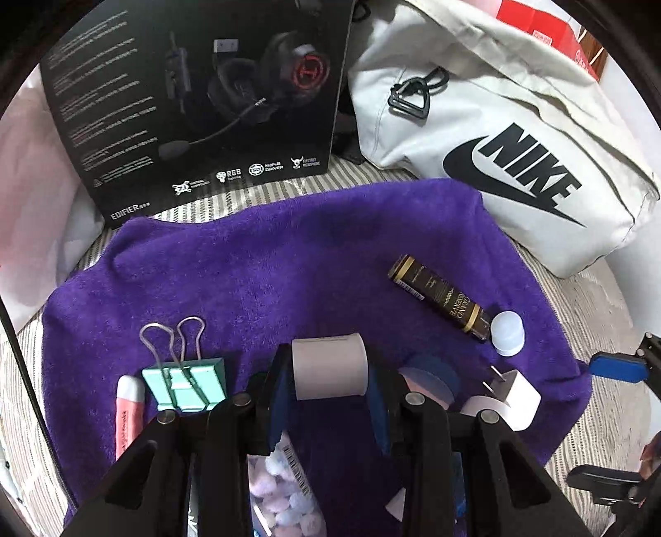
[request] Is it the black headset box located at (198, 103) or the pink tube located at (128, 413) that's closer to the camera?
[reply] the pink tube
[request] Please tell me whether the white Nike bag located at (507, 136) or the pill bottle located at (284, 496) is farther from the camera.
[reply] the white Nike bag
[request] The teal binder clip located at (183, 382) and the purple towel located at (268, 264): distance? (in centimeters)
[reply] roughly 8.5 centimeters
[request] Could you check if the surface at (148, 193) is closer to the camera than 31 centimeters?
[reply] yes
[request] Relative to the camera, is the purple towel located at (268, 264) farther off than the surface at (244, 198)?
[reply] no
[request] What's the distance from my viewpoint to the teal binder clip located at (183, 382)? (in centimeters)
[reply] roughly 10.2 centimeters
